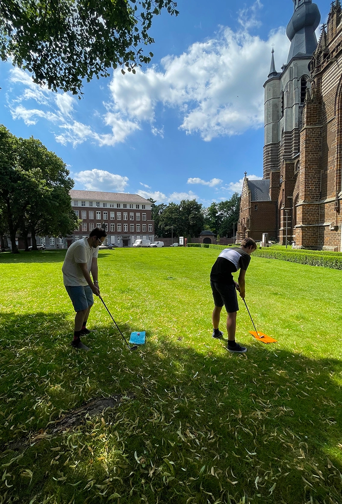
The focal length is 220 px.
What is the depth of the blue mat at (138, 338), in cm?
416.4
